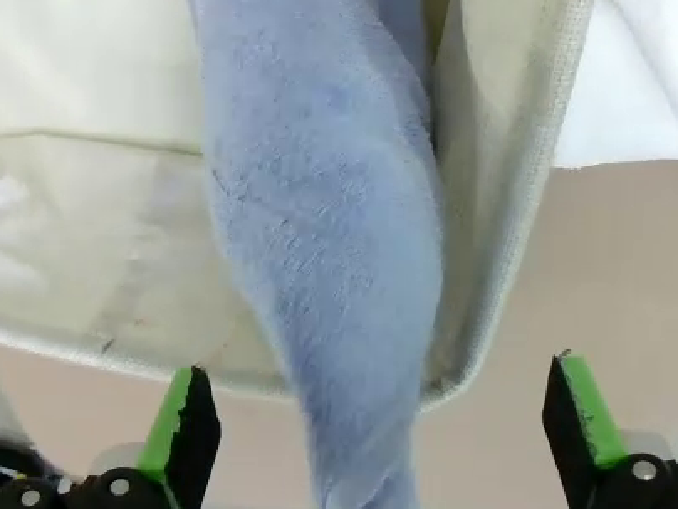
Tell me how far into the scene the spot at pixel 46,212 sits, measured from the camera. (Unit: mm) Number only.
264
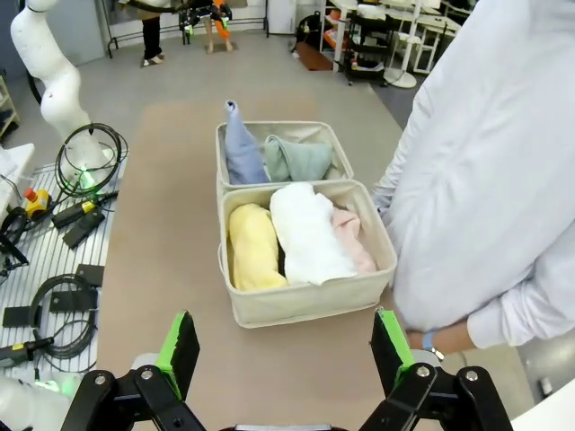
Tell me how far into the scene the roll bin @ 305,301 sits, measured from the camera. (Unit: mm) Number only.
520
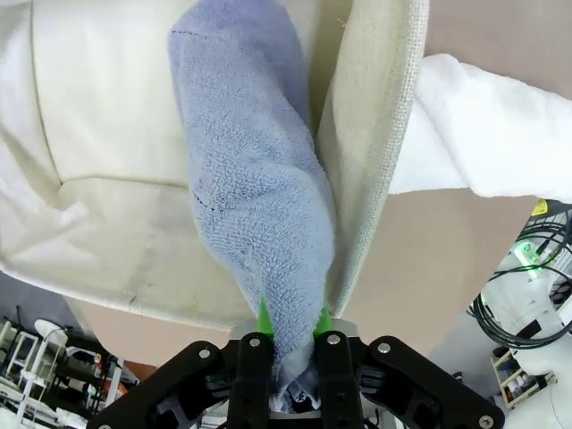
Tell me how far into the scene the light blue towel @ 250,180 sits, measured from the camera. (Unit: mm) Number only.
139
